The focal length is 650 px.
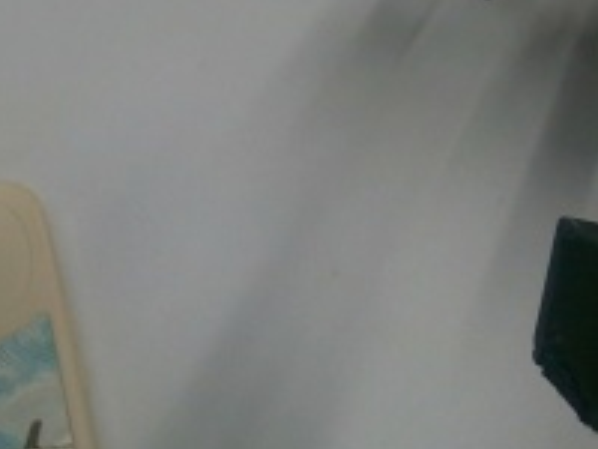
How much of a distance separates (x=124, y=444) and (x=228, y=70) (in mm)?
155

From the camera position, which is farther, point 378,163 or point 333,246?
point 378,163

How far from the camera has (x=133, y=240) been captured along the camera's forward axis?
21.8cm

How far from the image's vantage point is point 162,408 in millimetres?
191

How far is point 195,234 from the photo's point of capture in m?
0.22

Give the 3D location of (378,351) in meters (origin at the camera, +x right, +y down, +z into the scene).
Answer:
(0.024, 0.040, 0.215)

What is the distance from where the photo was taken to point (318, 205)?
24.1 centimetres

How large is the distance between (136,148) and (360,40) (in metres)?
0.12

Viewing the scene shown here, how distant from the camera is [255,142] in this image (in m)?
0.25

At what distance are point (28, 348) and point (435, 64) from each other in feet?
0.68

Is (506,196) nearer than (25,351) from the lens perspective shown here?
No

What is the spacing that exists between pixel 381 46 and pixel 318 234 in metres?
0.10

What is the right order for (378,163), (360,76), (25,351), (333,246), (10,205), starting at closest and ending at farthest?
(25,351) < (10,205) < (333,246) < (378,163) < (360,76)

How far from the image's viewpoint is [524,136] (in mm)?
279

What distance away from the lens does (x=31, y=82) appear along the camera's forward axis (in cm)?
24.5

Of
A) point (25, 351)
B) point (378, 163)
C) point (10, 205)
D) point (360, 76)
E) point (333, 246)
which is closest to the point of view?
point (25, 351)

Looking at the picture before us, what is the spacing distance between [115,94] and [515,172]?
15.9cm

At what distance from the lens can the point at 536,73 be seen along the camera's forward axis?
0.988ft

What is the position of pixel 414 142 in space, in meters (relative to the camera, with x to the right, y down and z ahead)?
(0.044, -0.033, 0.266)

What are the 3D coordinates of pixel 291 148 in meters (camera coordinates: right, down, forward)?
(-0.004, -0.030, 0.253)

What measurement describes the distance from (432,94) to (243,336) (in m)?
0.14

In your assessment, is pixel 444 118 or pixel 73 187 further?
pixel 444 118

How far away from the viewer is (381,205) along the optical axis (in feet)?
0.81
